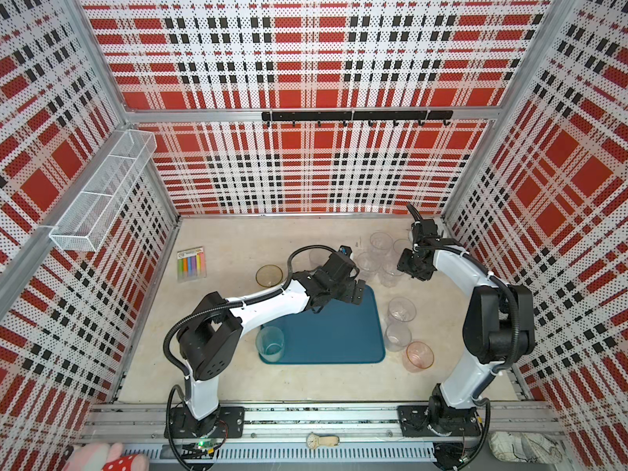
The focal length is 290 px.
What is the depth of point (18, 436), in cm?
57.9
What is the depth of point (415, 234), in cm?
79.1
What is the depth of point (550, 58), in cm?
76.3
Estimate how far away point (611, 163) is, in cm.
61.4
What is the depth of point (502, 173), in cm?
94.4
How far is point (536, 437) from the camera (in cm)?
69.4
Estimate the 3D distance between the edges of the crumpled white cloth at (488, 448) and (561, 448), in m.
0.167
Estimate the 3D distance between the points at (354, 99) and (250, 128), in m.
0.352
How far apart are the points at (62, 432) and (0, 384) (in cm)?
22.4
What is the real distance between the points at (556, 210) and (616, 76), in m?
0.299
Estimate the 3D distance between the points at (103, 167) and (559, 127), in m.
1.198
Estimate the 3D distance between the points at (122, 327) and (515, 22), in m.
1.414
